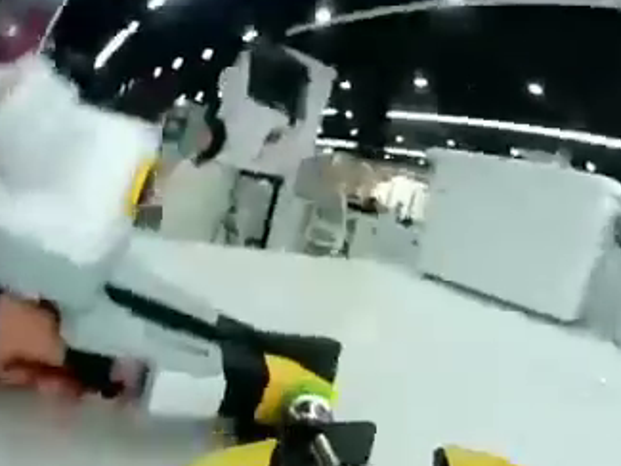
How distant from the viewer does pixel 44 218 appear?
11.2 cm

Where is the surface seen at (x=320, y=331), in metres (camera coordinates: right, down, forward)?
(0.008, 0.090, 0.364)

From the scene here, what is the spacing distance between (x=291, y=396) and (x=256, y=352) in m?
0.03

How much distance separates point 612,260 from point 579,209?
16.0 centimetres

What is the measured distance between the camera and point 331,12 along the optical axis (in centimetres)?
386.6

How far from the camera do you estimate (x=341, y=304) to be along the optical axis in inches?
18.70

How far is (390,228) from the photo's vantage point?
9.760ft

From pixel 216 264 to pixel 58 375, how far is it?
0.38m

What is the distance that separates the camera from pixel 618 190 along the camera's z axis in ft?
1.75

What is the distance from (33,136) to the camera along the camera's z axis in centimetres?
10.5

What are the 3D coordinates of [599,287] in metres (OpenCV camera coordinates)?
(0.555, 0.102, 0.631)

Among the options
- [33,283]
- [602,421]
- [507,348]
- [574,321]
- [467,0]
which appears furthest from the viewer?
[467,0]

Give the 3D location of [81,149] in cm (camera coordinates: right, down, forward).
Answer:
(-7.7, -2.8, 11.8)

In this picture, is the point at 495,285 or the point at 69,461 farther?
the point at 495,285

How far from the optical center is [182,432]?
0.17 m

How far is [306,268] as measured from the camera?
2.129 feet

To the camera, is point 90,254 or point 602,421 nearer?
point 90,254

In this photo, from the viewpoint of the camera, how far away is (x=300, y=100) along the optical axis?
2.12 metres

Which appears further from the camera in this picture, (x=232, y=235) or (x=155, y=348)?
(x=232, y=235)

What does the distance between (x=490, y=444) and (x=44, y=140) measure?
26.6 cm

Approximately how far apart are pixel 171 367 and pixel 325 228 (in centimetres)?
322.8

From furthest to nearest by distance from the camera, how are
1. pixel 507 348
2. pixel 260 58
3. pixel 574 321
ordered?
pixel 260 58
pixel 574 321
pixel 507 348

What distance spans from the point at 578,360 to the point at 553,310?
23.6 cm
